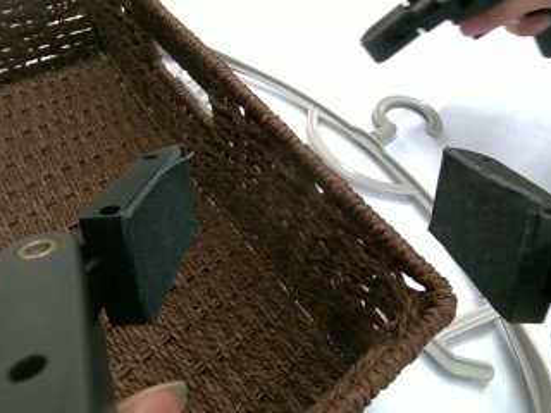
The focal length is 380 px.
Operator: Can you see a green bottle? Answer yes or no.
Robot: No
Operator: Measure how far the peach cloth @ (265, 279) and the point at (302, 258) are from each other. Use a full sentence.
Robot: This image doesn't seem to have a peach cloth in it.
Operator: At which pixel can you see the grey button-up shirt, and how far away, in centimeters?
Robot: This image doesn't seem to have a grey button-up shirt in it.
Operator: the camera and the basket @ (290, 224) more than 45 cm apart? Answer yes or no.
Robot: No
